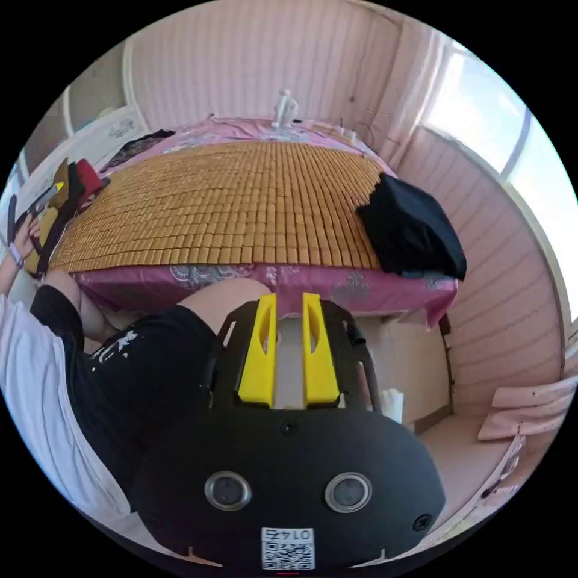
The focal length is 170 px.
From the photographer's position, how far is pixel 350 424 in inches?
1.68

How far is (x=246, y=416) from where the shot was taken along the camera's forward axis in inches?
1.83

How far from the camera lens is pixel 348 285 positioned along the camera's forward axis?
34.0cm

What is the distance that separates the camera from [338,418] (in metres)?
0.04

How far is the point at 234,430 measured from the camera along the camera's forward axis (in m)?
0.04
